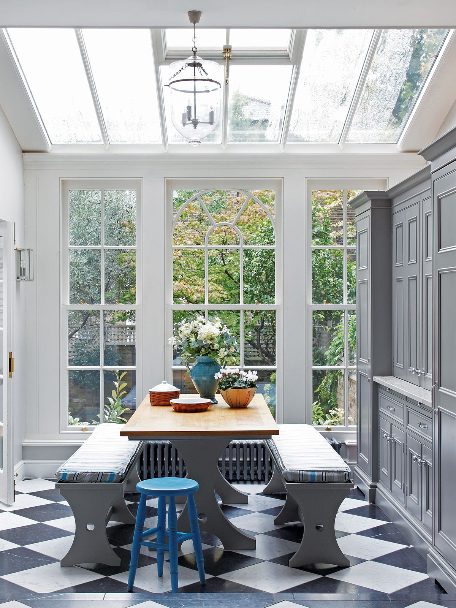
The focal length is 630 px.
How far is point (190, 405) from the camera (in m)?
4.102
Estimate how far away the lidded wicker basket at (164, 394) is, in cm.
444.1
